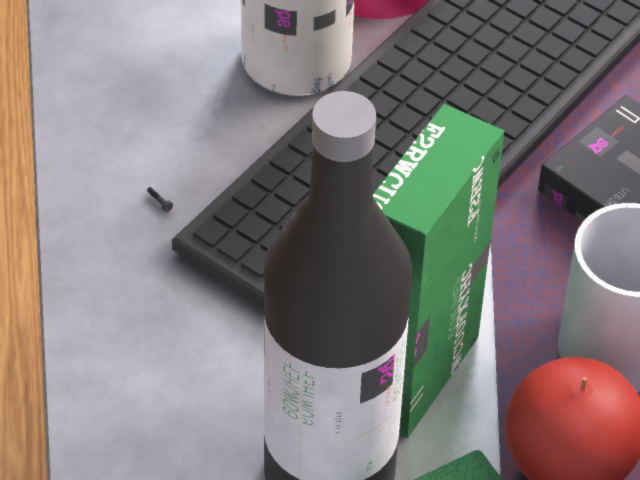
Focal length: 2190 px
If you stretched a string from the spot at pixel <318, 75> straight to the box near <443, 246>, how long would it be, in m? Just the number.
0.29

What's the camera's distance to the spot at pixel <318, 75>, in m? Just the number.
1.44

Which is further off, the spot at pixel <2, 433> or the bottle near <336, 314>?
spot at pixel <2, 433>

